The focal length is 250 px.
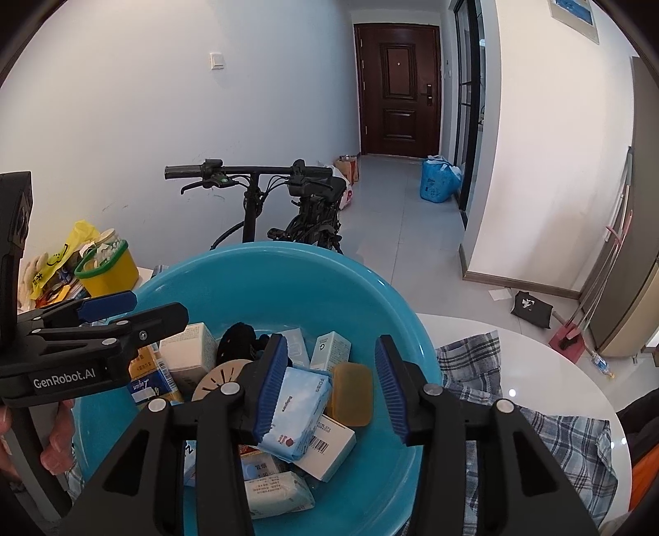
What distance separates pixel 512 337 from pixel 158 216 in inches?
42.25

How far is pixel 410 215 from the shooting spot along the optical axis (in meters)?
2.058

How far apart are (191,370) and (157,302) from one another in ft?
0.348

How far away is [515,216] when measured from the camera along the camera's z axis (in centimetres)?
105.6

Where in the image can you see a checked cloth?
[536,433]

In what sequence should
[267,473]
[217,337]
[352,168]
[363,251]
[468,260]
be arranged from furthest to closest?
1. [352,168]
2. [363,251]
3. [468,260]
4. [217,337]
5. [267,473]

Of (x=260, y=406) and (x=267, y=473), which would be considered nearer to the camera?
(x=260, y=406)

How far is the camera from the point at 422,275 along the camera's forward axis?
4.905ft

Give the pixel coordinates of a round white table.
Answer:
(548, 371)

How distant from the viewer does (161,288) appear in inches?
10.35

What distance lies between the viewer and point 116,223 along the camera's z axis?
1.999 feet

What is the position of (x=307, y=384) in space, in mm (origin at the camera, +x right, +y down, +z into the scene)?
(-18, 89, 194)

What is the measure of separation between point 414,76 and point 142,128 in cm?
352.0

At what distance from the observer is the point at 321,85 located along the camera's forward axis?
1.863m

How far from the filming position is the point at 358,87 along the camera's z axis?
293.0cm

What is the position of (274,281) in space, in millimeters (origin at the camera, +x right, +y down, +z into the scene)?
(-64, 7, 294)

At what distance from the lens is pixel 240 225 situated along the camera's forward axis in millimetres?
770

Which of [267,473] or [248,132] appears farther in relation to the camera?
[248,132]

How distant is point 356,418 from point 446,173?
2.377 m
